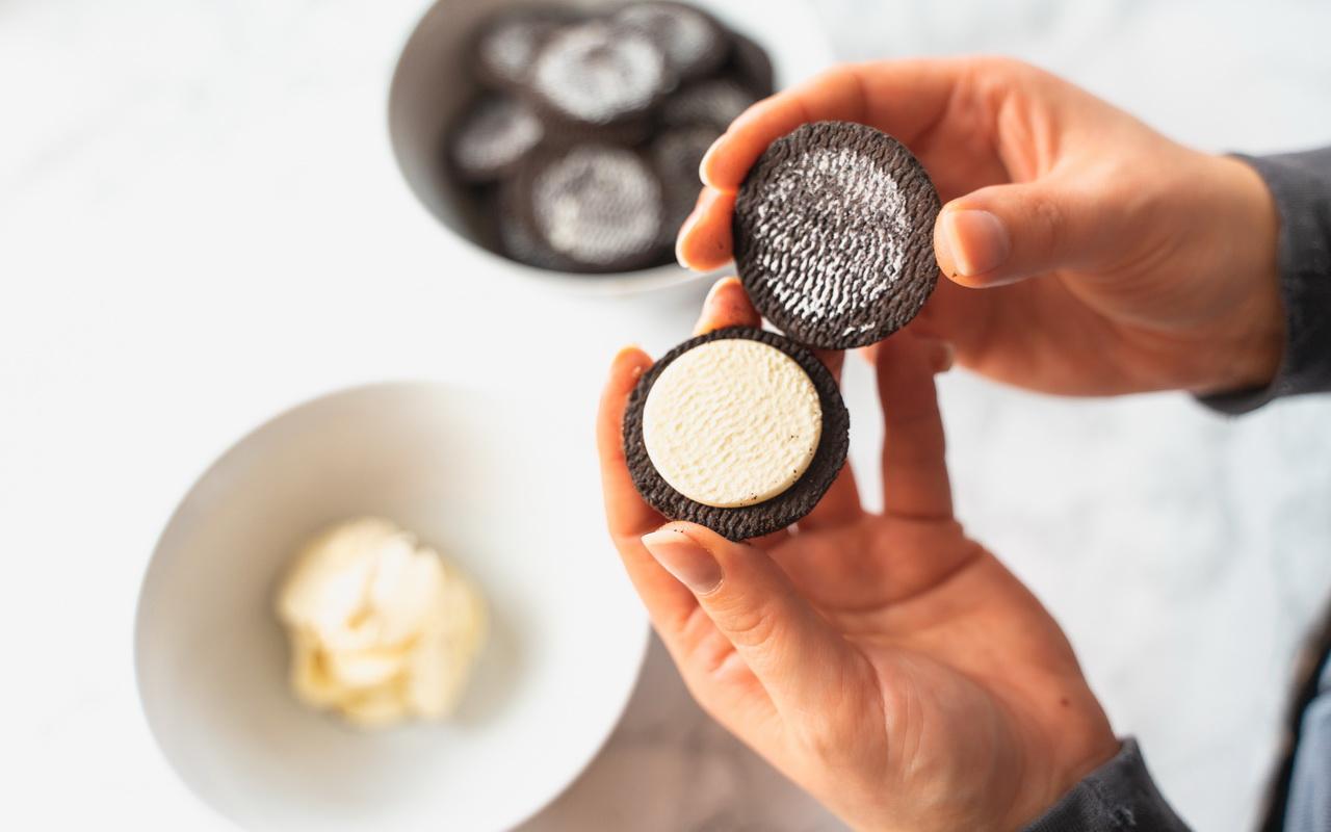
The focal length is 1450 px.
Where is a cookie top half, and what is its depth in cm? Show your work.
Pixel: (836, 233)
Edges: (828, 122), (844, 347)
Size in the image = √((844 - 828)² + (347 - 122)²) = 226 px
Actual size ≈ 4.5 cm
Distance from the camera = focal length × actual size / size in the image = 1450 × 4.5 / 226 = 28.9 cm
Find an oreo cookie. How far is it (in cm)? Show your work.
Pixel: (735, 432)
Edges: (626, 450), (846, 416)
Size in the image = √((846 - 626)² + (450 - 416)²) = 223 px
Actual size ≈ 4.5 cm
Distance from the camera = focal length × actual size / size in the image = 1450 × 4.5 / 223 = 29.3 cm
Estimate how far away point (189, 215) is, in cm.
39.9
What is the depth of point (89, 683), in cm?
35.6
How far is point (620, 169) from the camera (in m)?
0.384
